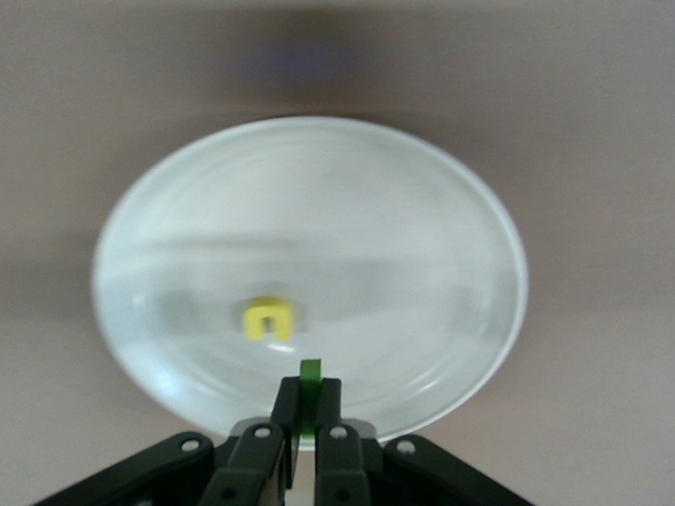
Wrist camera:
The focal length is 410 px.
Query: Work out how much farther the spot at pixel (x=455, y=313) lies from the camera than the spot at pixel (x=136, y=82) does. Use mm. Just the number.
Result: 54
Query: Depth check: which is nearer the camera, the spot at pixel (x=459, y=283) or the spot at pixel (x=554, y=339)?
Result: spot at pixel (x=459, y=283)
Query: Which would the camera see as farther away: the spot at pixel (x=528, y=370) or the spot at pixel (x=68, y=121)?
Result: spot at pixel (x=528, y=370)
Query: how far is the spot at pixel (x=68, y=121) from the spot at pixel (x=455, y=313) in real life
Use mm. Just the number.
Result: 196
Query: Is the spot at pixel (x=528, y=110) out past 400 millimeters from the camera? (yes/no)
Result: No.
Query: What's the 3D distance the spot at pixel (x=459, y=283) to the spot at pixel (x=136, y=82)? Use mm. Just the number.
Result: 166
